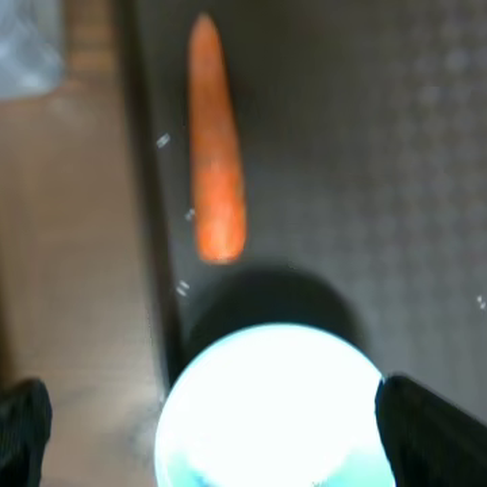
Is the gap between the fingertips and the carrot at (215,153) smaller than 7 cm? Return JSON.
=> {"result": false}
